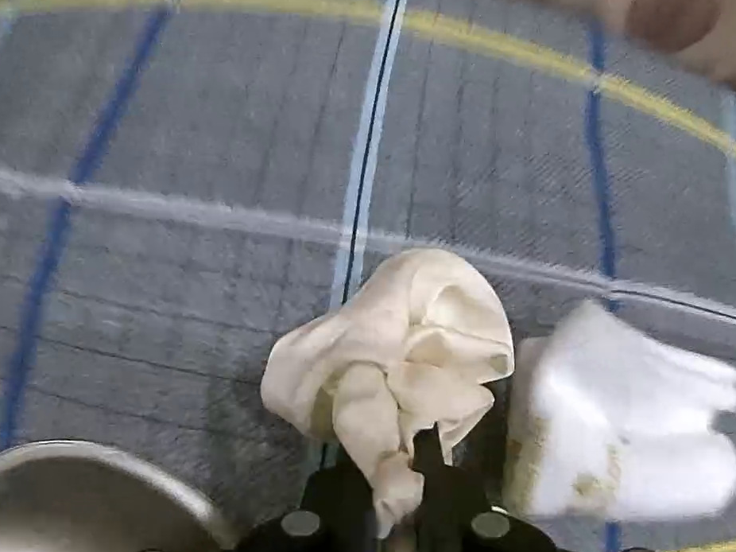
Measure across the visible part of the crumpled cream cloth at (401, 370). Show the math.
Physical size ≈ 4.4 cm
Endpoints: (342, 306), (463, 438)
Size in the image = √((463 - 342)² + (438 - 306)²) = 179 px
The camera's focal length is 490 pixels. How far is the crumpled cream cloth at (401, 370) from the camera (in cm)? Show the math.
Depth = focal length × physical size / size in the image = 490 × 4.4 / 179 = 12.0 cm
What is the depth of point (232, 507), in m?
0.12
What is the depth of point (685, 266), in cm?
17.3
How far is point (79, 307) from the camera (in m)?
0.12
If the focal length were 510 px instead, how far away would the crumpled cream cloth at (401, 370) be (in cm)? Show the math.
Depth = focal length × physical size / size in the image = 510 × 4.4 / 179 = 12.5 cm
